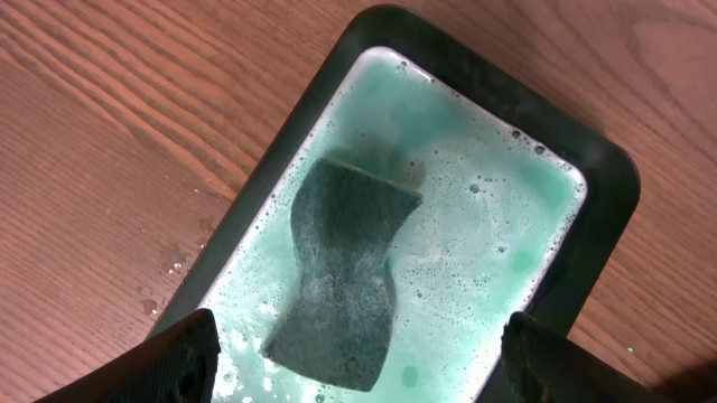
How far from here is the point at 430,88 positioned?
23.3 cm

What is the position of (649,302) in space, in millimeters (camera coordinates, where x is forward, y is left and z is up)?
(243, -195, -68)

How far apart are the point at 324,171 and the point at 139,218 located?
0.12 m

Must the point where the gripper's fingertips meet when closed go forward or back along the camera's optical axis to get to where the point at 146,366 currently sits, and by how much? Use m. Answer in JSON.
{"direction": "back", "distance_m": 0.030}

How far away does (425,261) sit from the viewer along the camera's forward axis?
228mm

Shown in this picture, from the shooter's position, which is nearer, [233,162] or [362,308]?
[362,308]

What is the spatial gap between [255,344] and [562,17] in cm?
29.6

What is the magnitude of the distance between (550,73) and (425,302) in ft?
0.58

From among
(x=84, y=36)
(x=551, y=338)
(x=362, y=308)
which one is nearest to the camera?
(x=551, y=338)

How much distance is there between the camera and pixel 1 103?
21.8 cm

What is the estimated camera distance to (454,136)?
23.3 cm

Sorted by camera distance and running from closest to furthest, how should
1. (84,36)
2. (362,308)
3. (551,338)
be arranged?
(551,338)
(362,308)
(84,36)

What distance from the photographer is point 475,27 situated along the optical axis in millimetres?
245

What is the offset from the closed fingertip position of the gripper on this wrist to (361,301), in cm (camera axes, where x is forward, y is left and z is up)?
(10.3, -0.1, -2.0)

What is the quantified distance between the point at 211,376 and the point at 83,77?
22.2 cm

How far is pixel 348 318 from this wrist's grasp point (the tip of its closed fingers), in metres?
0.10

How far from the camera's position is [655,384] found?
241mm

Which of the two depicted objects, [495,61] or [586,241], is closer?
[586,241]

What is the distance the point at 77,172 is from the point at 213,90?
9.6 cm

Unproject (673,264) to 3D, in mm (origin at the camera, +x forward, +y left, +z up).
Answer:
(246, -214, -43)

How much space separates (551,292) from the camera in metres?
0.22

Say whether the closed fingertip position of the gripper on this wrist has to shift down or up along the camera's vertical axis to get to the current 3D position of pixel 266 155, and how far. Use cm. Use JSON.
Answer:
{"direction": "up", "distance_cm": 5.8}

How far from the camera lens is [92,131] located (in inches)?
8.72

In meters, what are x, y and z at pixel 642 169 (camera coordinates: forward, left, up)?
(0.248, -0.194, 0.023)

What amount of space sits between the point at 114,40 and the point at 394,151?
18.9cm

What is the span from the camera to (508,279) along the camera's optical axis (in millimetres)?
231

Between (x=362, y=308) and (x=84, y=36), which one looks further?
(x=84, y=36)
